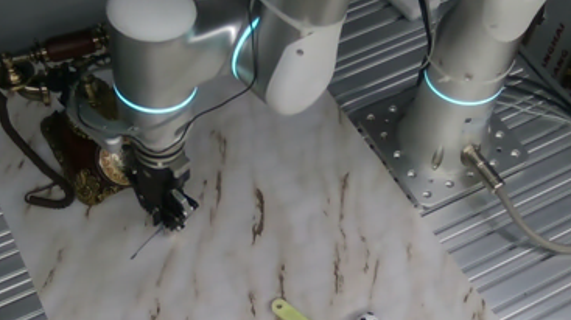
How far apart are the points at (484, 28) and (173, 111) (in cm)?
43.1
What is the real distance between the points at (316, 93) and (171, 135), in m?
0.193
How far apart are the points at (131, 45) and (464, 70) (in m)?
0.498
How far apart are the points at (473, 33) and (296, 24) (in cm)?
33.1
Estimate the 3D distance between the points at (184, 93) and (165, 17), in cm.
12.5
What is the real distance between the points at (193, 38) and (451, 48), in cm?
41.2
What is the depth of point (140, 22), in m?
0.745
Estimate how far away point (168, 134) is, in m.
0.902
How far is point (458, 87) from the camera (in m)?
1.062
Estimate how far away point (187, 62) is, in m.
0.814
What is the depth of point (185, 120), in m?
0.903
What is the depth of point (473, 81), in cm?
104.4
